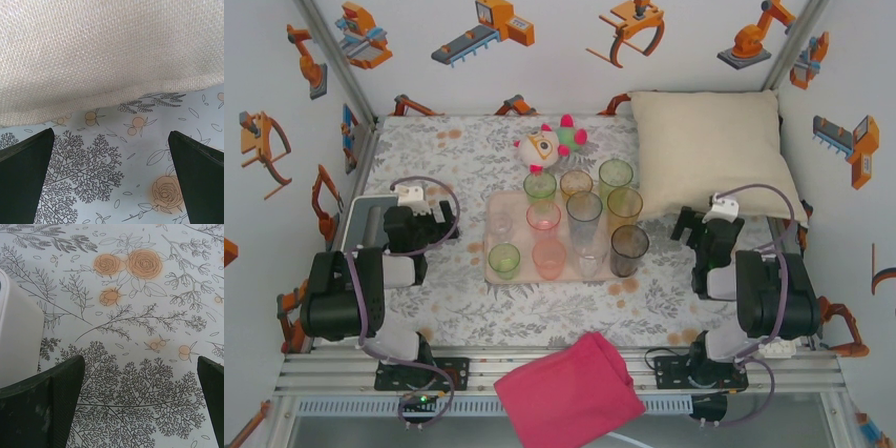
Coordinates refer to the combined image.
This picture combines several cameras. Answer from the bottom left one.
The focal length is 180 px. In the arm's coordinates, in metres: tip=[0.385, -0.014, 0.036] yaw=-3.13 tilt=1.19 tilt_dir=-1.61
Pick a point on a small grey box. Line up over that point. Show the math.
Small grey box: at (14, 341)
Where the gripper would land: (137, 364)
Offset right in the image ~ -0.090 m
Offset up in the image ~ 0.007 m
Image right, in the arm's axes = (cos(yaw), sin(yaw)) = (cos(-3.13), sin(-3.13)) = (-1.000, -0.012)
Image up, in the arm's axes = (-sin(yaw), cos(yaw)) = (0.012, -1.000)
Move = offset right * image right + offset up * image up = -0.090 * (-1.000, -0.012) + 0.007 * (0.012, -1.000) = (0.090, -0.006) m
New position = tip + move = (0.385, -0.014) + (0.090, -0.006) = (0.475, -0.020) m
Distance to move = sqrt(0.090**2 + (-0.006)**2) = 0.090 m
Already lined up (within 0.02 m)? 0.090 >= 0.02, so no
